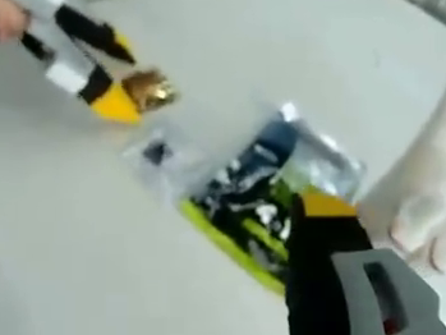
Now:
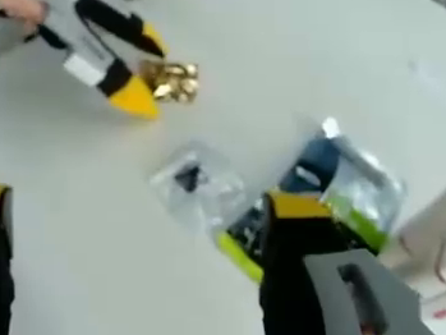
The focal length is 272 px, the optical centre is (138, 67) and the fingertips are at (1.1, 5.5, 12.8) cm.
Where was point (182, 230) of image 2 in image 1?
[149, 200]
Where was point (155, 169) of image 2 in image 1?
[125, 145]
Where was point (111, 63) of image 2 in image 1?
[93, 69]
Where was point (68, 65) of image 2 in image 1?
[50, 73]
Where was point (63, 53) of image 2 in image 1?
[44, 61]
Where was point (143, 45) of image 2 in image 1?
[116, 53]
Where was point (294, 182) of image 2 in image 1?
[252, 158]
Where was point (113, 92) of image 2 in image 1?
[94, 99]
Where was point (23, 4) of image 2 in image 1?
[4, 14]
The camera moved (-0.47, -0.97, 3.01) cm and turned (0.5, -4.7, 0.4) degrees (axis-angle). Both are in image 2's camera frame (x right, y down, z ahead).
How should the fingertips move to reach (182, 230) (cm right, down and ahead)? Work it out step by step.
Same point in image 1: (149, 200)
Lens distortion: too large to triangulate
Depth ≈ 16.5 cm
Right of the camera ≈ 3.1 cm
Down from the camera ≈ 11.5 cm
From the fingertips = (right, down, depth) − fingertips = (3.1, 11.5, 16.5) − (1.1, 5.5, 12.8) = (2.0, 6.0, 3.7) cm
Between the fingers? no
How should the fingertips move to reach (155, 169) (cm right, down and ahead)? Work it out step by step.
Same point in image 1: (125, 145)
Lens distortion: too large to triangulate
Depth ≈ 21.0 cm
Right of the camera ≈ 1.4 cm
Down from the camera ≈ 8.3 cm
From the fingertips = (right, down, depth) − fingertips = (1.4, 8.3, 21.0) − (1.1, 5.5, 12.8) = (0.3, 2.8, 8.2) cm
Between the fingers? no
